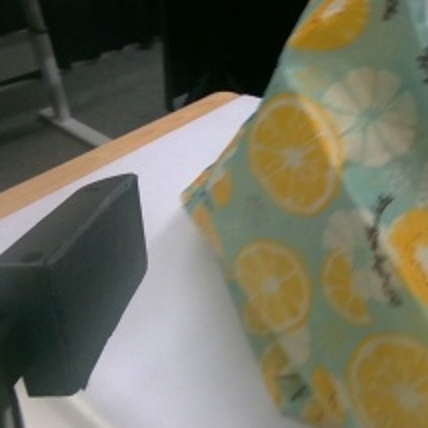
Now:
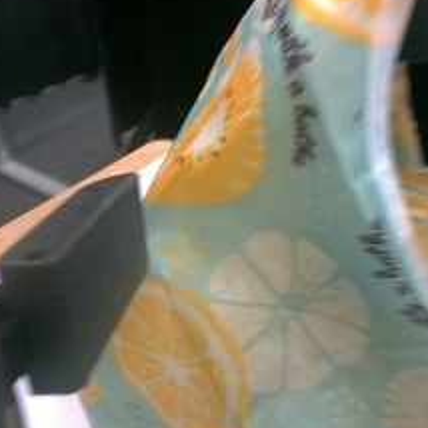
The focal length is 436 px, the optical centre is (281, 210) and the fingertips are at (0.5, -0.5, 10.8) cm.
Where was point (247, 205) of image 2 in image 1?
[352, 49]
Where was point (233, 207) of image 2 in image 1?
[343, 51]
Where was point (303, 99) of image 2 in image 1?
out of view
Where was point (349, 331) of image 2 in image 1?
[404, 130]
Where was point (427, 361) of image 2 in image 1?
out of view
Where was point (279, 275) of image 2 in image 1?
[364, 95]
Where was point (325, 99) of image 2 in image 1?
out of view
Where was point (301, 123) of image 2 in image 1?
out of view
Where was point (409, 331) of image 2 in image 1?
out of view
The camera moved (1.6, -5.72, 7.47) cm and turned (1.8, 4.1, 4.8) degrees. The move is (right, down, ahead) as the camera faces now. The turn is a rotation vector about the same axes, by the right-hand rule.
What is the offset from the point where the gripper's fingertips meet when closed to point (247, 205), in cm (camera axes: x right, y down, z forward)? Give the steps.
Match in image 1: (352, 49)
Lens distortion: small
With the camera's turn undone = (352, 49) rotated by (-1.8, -4.1, -4.8) degrees = (307, 62)
Shift in y = 62 − 205 = -143 px
Pixels from centre = 62 − 210 = -148 px
Depth = (focal length × move down − pixels from centre × move ahead) ÷ shift = (436 × (-5.72) − (-148) × 7.47) ÷ (-143) = (-2493.92 − (-1105.56)) ÷ (-143) = -1388.36 ÷ (-143) = 9.7 cm
Right of the camera = (x − centre x) × depth ÷ focal length = (247 − 281) × 9.7 ÷ 436 = -0.8 cm
Down from the camera = (y − centre y) × depth ÷ focal length = (205 − 210) × 9.7 ÷ 436 = -0.1 cm
From the fingertips = (right, down, depth) − fingertips = (-0.8, -0.1, 9.7) − (0.5, -0.5, 10.8) = (-1.3, 0.4, -1.1) cm
Is that point where the fingertips would close? yes
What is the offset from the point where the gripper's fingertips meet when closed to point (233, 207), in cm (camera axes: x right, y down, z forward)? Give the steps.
Match in image 1: (343, 51)
Lens distortion: small
With the camera's turn undone = (343, 51) rotated by (-1.8, -4.1, -4.8) degrees = (298, 64)
Shift in y = 64 − 207 = -143 px
Pixels from centre = 64 − 210 = -146 px
Depth = (focal length × move down − pixels from centre × move ahead) ÷ shift = (436 × (-5.72) − (-146) × 7.47) ÷ (-143) = (-2493.92 − (-1090.62)) ÷ (-143) = -1403.3 ÷ (-143) = 9.8 cm
Right of the camera = (x − centre x) × depth ÷ focal length = (233 − 281) × 9.8 ÷ 436 = -1.1 cm
Down from the camera = (y − centre y) × depth ÷ focal length = (207 − 210) × 9.8 ÷ 436 = -0.1 cm
From the fingertips = (right, down, depth) − fingertips = (-1.1, -0.1, 9.8) − (0.5, -0.5, 10.8) = (-1.6, 0.4, -1.0) cm
Is that point where the fingertips would close? yes
